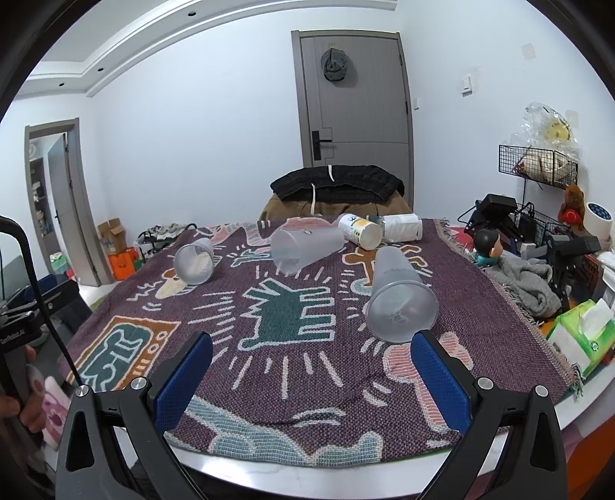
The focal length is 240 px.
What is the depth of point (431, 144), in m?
1.276
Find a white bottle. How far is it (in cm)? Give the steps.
Position in the image: (402, 227)
Endpoints: (401, 214), (403, 242)
Apparent size = sqrt((403 - 401)^2 + (242 - 214)^2) = 28 px
True size ≈ 6.5 cm
Depth = focal length * true size / apparent size = 240 * 6.5 / 28 = 55.7 cm
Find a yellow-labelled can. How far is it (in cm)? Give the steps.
Position in the image: (359, 230)
Endpoints: (353, 242), (366, 219)
Apparent size = sqrt((366 - 353)^2 + (242 - 219)^2) = 26 px
True size ≈ 5.8 cm
Depth = focal length * true size / apparent size = 240 * 5.8 / 26 = 53.5 cm
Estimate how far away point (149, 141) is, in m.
1.591
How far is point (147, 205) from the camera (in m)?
1.875
